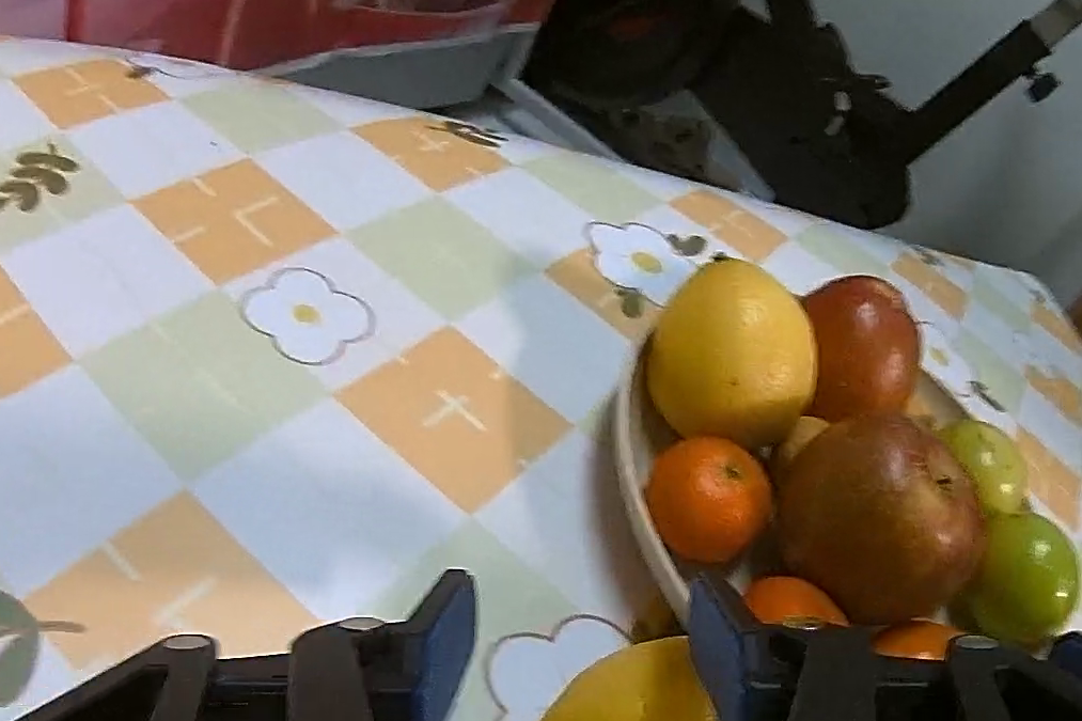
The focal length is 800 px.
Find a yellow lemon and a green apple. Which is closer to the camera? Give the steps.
Yellow lemon: at (734, 342), depth ≈ 24.1 cm
Green apple: at (983, 448), depth ≈ 28.3 cm
Depths: 24.1 < 28.3
Closer to the camera: yellow lemon
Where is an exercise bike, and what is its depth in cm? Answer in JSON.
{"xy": [651, 19], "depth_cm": 118.8}
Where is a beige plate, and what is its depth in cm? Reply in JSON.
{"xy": [639, 428], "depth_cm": 24.5}
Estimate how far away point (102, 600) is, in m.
0.16
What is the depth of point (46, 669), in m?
0.15
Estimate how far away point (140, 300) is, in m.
0.22
